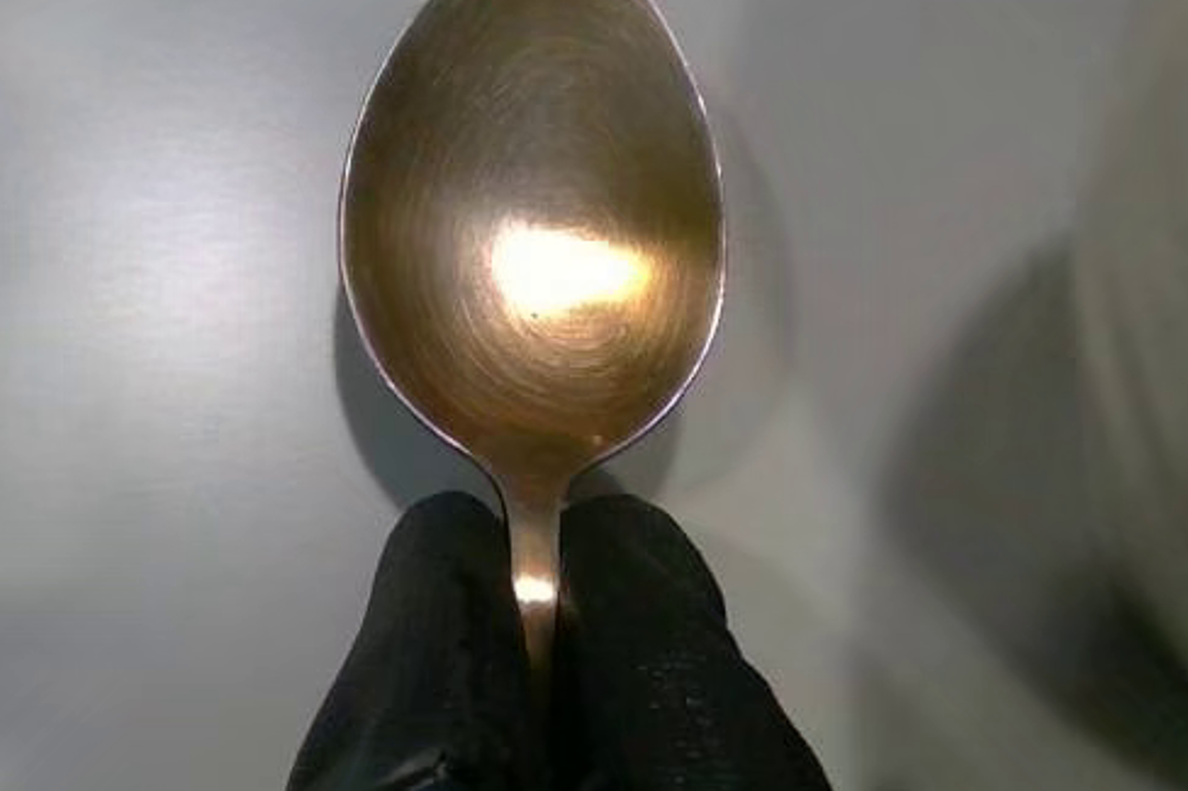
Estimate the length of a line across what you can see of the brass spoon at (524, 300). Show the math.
Real size ~ 4.3 cm
Opposite edges: (382, 375), (721, 198)
Size in pixels = sqrt((721 - 382)**2 + (375 - 198)**2) = 382 px
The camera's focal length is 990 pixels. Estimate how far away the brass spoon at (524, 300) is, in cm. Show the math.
Depth = focal length * real size / size in pixels = 990 * 4.3 / 382 = 11.1 cm
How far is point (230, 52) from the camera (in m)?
0.127
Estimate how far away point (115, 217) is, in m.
0.122
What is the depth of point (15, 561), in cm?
11.4
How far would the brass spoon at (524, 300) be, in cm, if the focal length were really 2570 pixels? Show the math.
Depth = focal length * real size / size in pixels = 2570 * 4.3 / 382 = 28.9 cm
